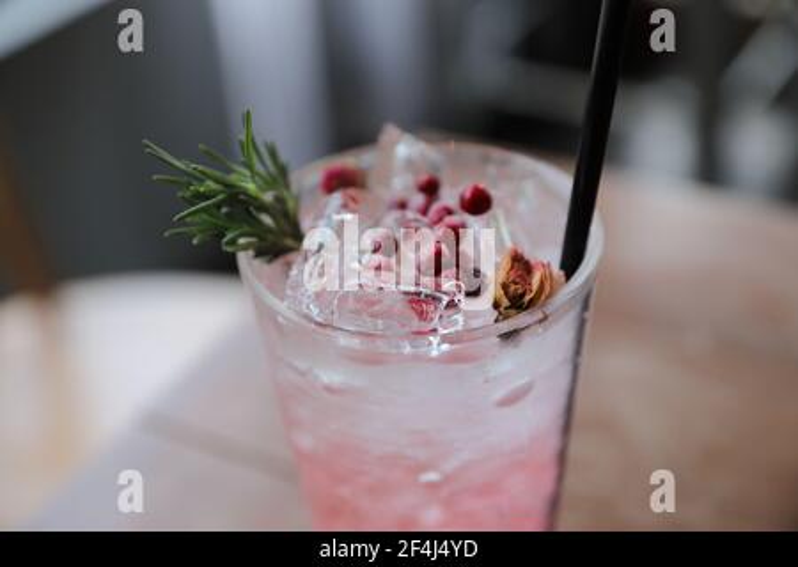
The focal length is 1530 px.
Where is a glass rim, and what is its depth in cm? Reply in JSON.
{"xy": [467, 333], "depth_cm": 36.2}
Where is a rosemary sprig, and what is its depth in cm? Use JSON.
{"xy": [236, 199], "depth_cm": 38.8}
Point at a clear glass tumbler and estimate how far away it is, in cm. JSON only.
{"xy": [437, 385], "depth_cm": 37.7}
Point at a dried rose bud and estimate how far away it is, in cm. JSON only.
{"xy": [524, 284], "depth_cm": 36.6}
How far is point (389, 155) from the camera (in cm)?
41.8
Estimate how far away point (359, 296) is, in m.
0.37
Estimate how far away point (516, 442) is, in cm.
39.6
